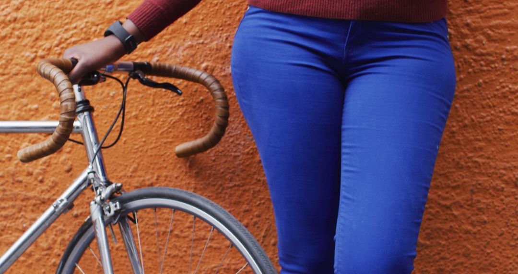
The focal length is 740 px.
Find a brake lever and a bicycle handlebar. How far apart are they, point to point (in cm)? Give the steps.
Brake lever: at (153, 83), depth ~ 133.4 cm
Bicycle handlebar: at (153, 69), depth ~ 137.0 cm
Gap in the image plane ~ 2.9 cm
Depth gap = 137.0 - 133.4 = 3.6 cm
Distance = sqrt(gap in the image plane**2 + depth gap**2) = sqrt(2.9**2 + 3.6**2) = 4.6 cm
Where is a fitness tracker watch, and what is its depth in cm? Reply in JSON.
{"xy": [122, 36], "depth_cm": 121.5}
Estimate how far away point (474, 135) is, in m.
1.478
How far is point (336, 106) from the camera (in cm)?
112.6
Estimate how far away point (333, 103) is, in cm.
112.3
